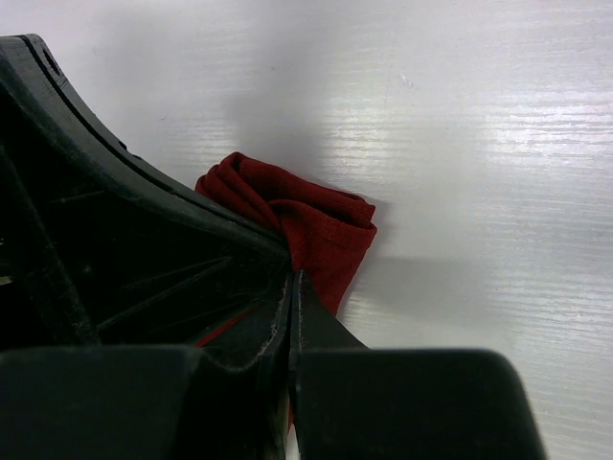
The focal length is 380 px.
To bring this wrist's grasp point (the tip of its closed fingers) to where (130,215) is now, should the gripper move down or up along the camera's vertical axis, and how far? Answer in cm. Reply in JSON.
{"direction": "up", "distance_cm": 2.4}

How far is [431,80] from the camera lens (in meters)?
0.153

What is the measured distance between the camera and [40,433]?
30 mm

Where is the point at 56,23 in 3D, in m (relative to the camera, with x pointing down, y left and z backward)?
(-0.121, 0.146, -0.217)

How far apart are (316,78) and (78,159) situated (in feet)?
0.367

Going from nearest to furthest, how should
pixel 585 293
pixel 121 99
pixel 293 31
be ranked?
pixel 585 293
pixel 293 31
pixel 121 99

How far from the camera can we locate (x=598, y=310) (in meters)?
0.147

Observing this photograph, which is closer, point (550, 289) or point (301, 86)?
point (550, 289)

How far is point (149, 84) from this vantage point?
0.202 meters

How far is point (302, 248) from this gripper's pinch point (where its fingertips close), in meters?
0.013

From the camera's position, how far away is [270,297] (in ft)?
0.374

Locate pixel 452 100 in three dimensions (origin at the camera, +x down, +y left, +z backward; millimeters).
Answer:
(-53, -58, -152)

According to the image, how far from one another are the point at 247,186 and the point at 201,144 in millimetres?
50

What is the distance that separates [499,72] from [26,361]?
16.5 centimetres

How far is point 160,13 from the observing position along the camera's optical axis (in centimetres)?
19.2

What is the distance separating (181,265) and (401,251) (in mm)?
95

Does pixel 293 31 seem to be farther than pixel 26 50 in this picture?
Yes

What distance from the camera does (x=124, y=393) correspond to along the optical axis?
0.104 feet

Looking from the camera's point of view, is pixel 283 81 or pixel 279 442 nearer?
pixel 279 442

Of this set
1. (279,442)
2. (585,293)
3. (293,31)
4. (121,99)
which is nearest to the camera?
(279,442)

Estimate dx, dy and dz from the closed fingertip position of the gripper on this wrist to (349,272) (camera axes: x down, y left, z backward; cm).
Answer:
(-0.2, -2.3, -1.9)

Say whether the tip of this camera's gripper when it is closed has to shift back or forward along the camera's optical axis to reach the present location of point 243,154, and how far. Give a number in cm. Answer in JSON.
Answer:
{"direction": "forward", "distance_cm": 3.2}

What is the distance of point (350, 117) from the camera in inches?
6.59

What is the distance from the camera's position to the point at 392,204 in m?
0.168

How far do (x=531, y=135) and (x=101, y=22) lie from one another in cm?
22.4

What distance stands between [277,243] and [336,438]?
12.1cm

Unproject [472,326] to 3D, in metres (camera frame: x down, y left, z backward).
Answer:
(0.041, -0.072, -0.165)
